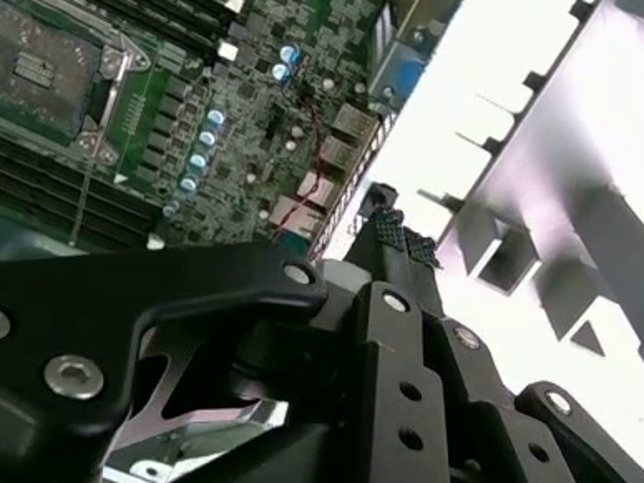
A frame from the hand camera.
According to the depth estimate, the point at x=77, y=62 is 33.8 centimeters from the camera.
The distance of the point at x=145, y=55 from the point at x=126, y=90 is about 2.1 centimeters.
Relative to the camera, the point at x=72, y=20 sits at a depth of 32.9 centimeters.
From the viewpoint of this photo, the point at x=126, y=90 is 34.5 centimeters away.
